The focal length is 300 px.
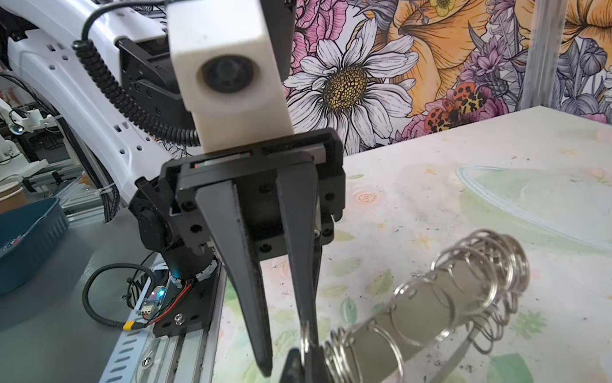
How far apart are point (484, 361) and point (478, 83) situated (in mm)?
631

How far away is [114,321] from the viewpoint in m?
0.397

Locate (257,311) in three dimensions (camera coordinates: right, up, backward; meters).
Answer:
(-0.020, -0.046, -0.122)

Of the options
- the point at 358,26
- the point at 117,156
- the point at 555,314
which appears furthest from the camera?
the point at 358,26

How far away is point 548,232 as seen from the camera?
0.367 m

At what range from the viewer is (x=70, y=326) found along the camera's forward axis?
15.95 inches

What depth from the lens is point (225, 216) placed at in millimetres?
138

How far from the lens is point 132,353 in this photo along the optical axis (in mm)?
345

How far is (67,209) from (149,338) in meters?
0.603

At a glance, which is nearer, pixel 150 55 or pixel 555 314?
pixel 150 55

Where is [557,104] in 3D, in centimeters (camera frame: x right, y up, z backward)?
(57.8, 18.7, -69.1)

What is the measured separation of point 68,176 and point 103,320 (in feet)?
2.763

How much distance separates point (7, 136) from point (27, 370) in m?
1.011

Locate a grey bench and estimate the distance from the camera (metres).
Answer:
(2, 373), 0.359 metres

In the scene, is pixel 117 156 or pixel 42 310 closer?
pixel 117 156

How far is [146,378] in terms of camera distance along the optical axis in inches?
12.42

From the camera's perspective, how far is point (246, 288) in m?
0.125

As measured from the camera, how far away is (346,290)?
35.7 centimetres
